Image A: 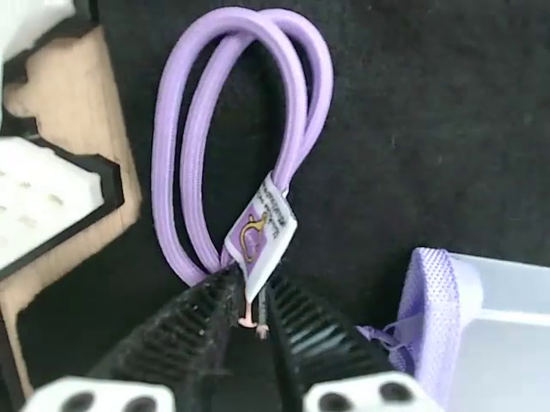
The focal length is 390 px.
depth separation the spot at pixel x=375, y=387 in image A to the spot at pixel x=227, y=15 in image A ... 3 cm
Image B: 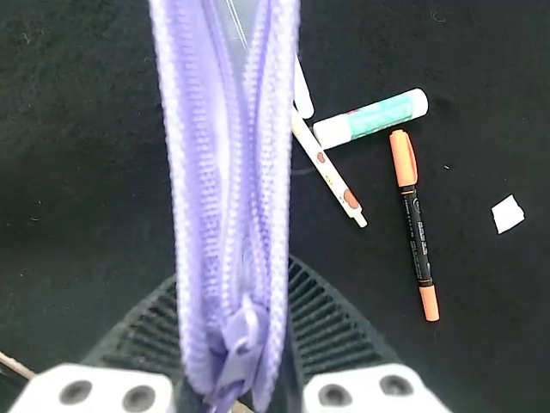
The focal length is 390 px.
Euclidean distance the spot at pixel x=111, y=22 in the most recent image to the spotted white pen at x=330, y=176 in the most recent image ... 18 cm
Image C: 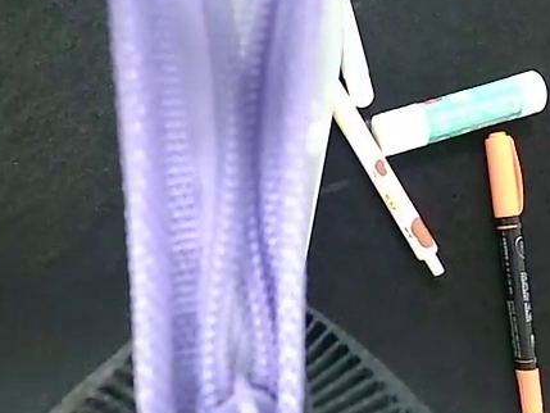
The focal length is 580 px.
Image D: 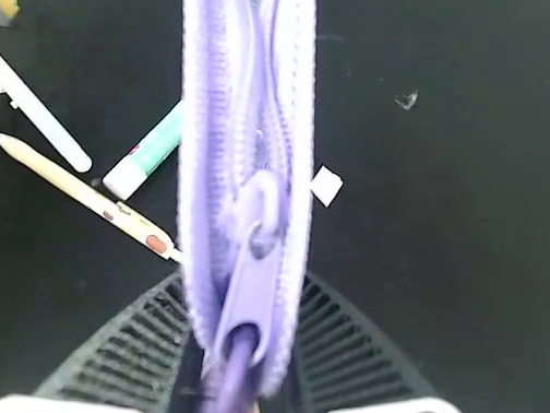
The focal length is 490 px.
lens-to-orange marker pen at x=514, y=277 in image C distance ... 28 cm
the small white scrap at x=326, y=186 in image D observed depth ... 37 cm
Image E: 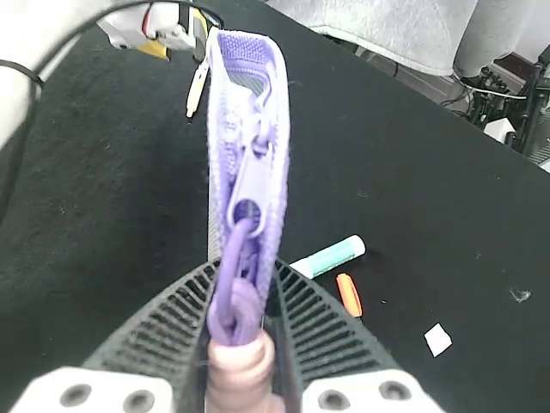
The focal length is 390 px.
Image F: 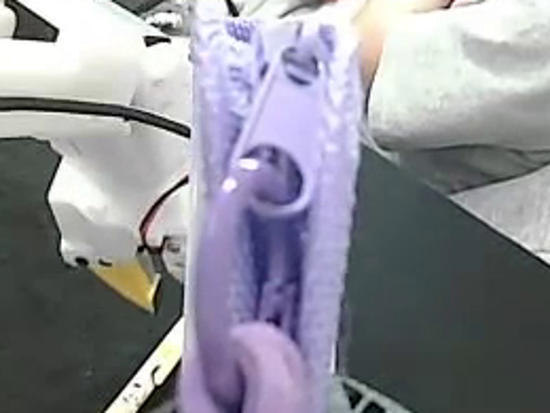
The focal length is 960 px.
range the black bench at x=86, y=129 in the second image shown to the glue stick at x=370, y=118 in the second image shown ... 19 cm
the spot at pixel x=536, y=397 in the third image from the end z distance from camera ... 37 cm
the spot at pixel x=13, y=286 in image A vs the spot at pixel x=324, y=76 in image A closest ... the spot at pixel x=324, y=76 in image A
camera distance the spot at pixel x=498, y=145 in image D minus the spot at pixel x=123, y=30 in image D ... 6 cm
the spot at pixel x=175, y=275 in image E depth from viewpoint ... 35 cm
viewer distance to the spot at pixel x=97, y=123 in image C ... 27 cm
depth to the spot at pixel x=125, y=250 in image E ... 35 cm
